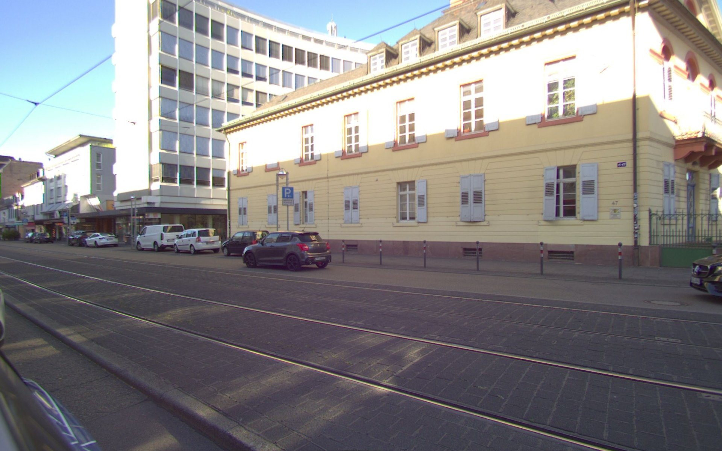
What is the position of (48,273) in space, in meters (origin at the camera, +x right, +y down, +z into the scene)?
(-10.95, 1.70, 13.39)

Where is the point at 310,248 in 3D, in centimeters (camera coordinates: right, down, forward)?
(-158, 85, 1319)

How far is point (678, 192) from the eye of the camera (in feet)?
46.4

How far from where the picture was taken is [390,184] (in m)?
19.3

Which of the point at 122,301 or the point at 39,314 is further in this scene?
the point at 122,301

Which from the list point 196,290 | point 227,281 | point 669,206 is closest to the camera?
point 196,290

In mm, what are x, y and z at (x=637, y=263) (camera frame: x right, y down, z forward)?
(9615, 1294, 12786)

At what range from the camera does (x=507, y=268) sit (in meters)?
13.3

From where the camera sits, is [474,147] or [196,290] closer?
[196,290]

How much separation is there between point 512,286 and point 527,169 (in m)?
7.36

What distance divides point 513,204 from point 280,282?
1032 centimetres

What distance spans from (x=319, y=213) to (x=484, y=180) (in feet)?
33.1

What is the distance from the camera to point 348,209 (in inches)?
830

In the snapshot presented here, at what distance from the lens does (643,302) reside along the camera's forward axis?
23.7 feet

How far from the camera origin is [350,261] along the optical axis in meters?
17.4

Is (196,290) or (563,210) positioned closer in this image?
(196,290)

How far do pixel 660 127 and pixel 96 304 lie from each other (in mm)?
17524

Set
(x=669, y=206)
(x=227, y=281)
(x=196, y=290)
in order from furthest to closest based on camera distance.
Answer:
(x=669, y=206) → (x=227, y=281) → (x=196, y=290)

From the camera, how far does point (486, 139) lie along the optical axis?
16.1m

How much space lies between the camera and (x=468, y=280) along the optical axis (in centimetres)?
1081

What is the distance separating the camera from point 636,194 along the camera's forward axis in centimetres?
1276

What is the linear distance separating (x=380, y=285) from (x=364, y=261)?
7985mm

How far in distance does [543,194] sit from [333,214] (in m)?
11.3
